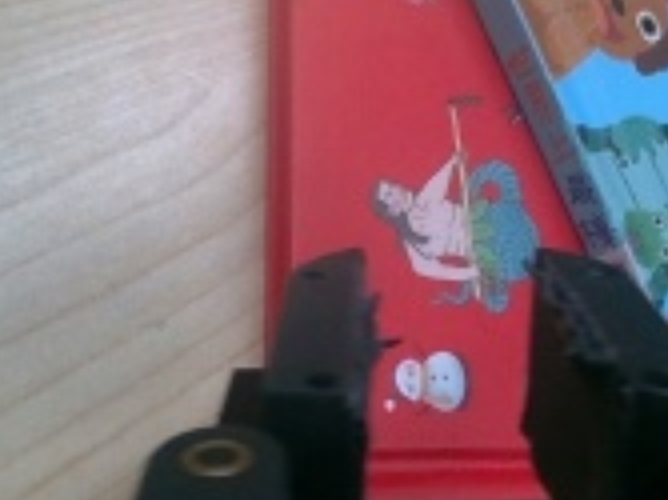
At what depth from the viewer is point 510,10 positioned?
15.8cm

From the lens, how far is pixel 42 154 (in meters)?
0.137

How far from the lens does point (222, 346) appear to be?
0.141m

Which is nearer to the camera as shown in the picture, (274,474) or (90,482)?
(274,474)

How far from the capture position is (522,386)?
0.486 ft

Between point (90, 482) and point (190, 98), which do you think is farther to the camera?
point (190, 98)

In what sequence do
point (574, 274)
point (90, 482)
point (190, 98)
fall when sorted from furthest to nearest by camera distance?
point (190, 98) → point (90, 482) → point (574, 274)

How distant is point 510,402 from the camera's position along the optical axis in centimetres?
14.7

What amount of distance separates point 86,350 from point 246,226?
3.4cm

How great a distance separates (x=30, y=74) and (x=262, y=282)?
4.9 centimetres

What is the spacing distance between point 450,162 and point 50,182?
6.7cm

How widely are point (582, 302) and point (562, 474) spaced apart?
0.061 feet

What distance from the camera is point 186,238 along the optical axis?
0.143 metres

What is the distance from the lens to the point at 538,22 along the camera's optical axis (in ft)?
0.517

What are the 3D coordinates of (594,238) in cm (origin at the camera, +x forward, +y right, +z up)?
(15.8, 4.8, 0.2)

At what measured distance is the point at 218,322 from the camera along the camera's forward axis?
0.141 metres

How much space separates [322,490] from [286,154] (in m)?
0.077

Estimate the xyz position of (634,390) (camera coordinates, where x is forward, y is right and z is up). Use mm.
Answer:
(74, 26, -12)

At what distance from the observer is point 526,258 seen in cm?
15.6

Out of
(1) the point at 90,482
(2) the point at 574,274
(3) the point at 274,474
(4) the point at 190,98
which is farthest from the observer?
(4) the point at 190,98

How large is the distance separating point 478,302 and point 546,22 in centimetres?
5.2

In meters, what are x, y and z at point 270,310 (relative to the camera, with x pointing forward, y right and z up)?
(0.142, -0.010, -0.010)
